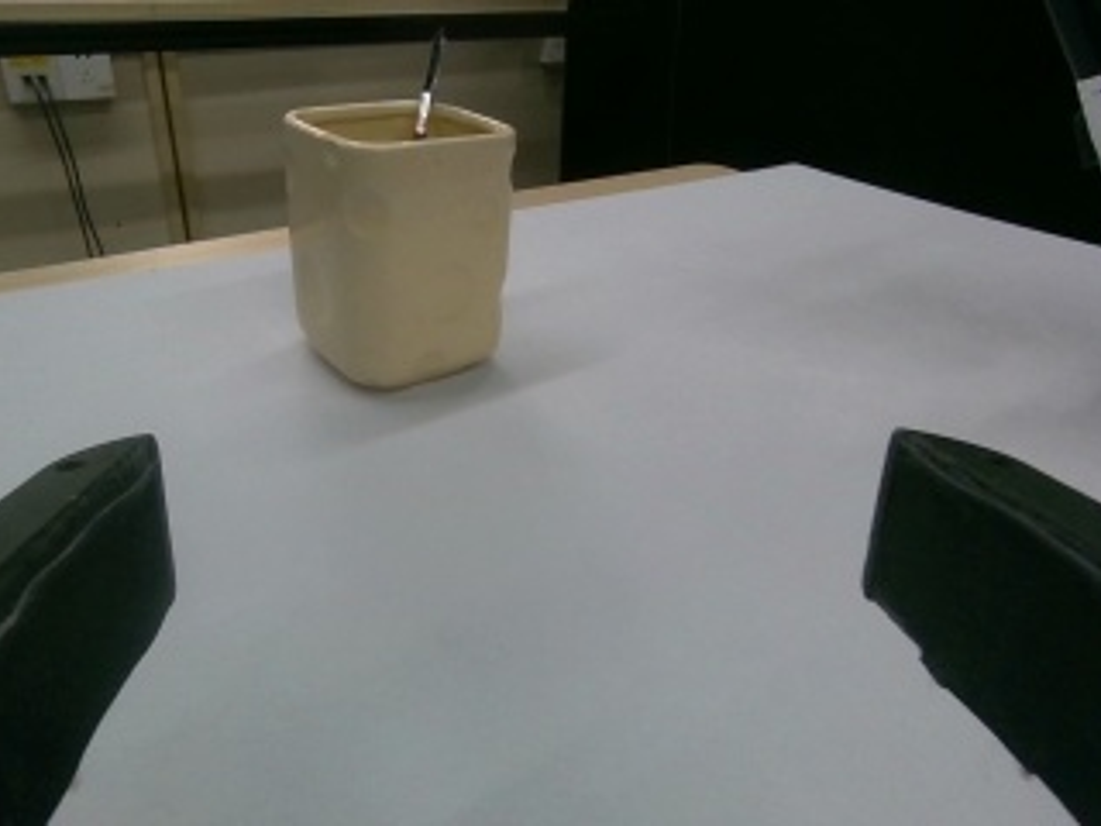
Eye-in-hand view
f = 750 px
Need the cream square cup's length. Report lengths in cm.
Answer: Around 13.7 cm, longest side.
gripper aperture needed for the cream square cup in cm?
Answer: About 9.6 cm across.
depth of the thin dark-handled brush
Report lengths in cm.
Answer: About 34.6 cm.
